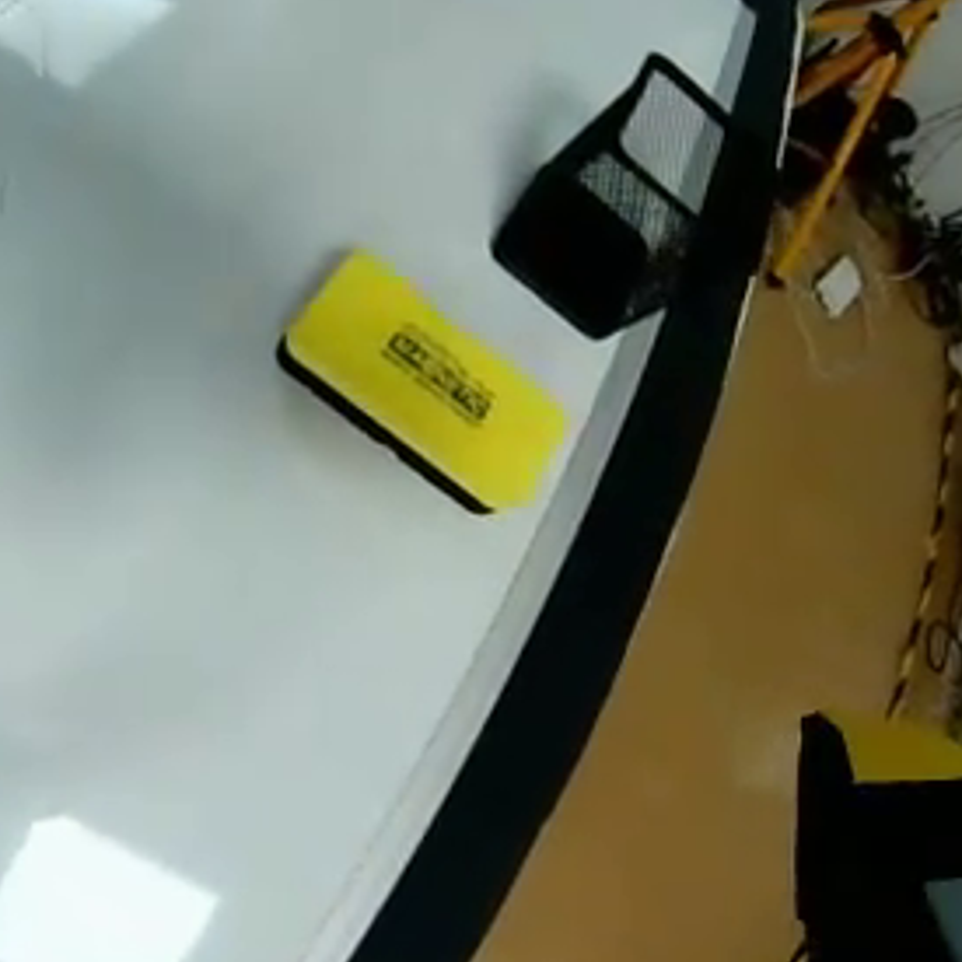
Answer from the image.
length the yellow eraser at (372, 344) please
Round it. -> 0.11m
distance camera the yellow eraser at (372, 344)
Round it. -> 0.27m
